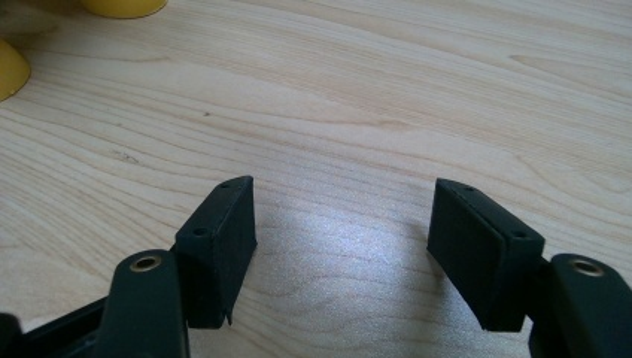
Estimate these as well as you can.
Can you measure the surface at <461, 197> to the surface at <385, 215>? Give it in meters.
approx 0.037 m
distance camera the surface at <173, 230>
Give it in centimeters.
I'd estimate 10.9 cm.
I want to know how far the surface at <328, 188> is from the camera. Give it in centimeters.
Its depth is about 11.8 cm.
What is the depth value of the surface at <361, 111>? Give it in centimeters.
Around 13.8 cm.
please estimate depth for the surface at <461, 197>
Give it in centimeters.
It's 7.9 cm away.
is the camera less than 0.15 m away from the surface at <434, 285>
Yes
